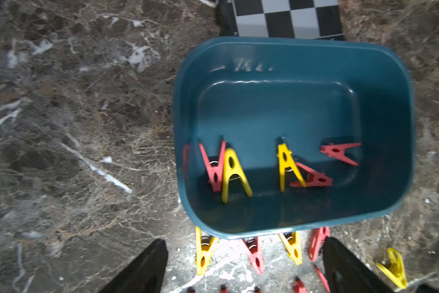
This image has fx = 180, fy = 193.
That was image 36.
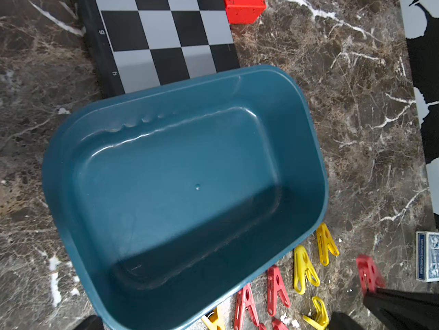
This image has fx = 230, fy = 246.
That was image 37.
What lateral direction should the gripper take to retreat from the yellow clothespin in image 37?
left
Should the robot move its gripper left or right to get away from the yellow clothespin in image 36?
left
